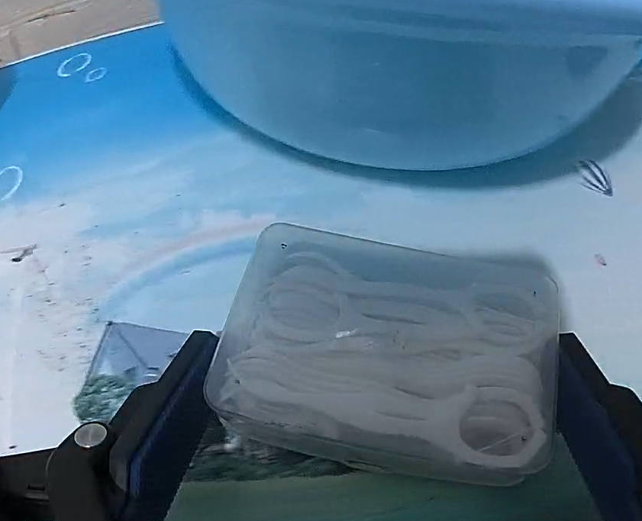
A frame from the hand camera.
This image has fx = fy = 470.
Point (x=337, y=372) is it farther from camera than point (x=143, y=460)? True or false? true
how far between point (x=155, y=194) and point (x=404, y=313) 102 millimetres
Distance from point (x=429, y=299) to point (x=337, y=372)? 29 millimetres
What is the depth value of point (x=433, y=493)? 107 millimetres
